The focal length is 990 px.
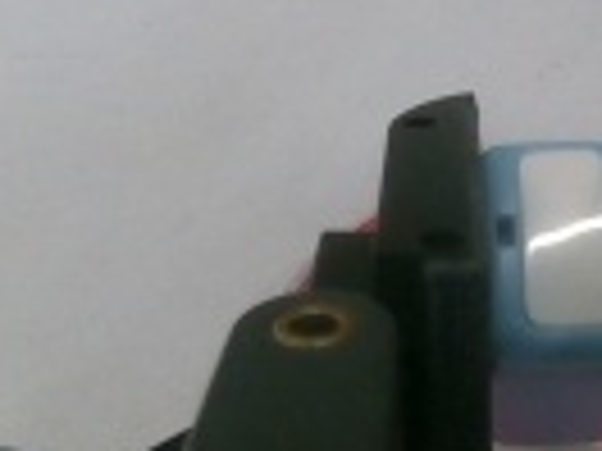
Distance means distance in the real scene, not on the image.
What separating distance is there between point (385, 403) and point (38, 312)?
0.366ft

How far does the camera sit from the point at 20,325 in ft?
0.557

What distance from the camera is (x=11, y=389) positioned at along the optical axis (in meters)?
0.164

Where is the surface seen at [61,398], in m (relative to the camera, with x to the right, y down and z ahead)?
(-0.036, 0.027, 0.162)

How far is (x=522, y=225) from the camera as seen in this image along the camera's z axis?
0.101 m

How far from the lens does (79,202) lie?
0.181 meters

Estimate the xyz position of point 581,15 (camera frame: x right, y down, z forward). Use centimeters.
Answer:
(5.6, -4.2, 19.2)

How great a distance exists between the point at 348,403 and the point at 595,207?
1.72 inches

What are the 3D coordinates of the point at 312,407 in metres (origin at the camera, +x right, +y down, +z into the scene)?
(0.001, 0.013, 0.070)

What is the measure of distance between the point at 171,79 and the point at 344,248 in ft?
0.345

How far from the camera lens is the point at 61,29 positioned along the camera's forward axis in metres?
0.203

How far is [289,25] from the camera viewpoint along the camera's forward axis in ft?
0.651

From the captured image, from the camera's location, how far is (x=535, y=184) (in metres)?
0.104

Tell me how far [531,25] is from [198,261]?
0.080 metres

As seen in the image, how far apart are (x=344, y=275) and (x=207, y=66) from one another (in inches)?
4.31

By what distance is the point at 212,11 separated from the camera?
202 millimetres

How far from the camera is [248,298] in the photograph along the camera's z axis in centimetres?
16.8
